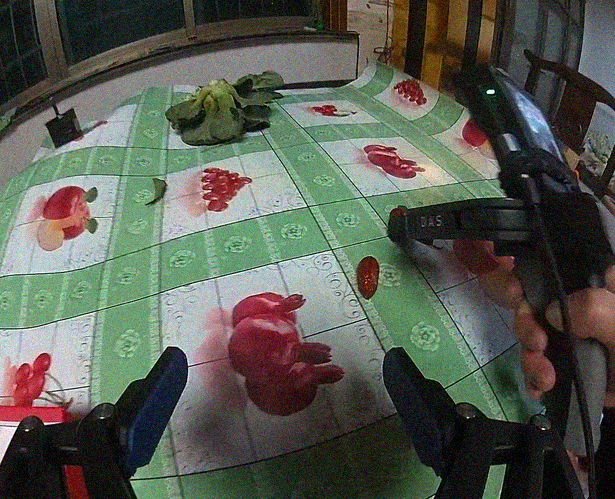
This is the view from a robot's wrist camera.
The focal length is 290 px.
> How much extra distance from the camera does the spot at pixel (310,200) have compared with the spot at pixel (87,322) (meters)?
0.105
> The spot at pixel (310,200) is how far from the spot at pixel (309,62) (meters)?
1.222
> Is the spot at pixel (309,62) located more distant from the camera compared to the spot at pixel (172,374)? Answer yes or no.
Yes.
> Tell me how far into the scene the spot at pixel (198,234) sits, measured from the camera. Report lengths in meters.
0.249
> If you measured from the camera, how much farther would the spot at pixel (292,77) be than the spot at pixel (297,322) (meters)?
1.010
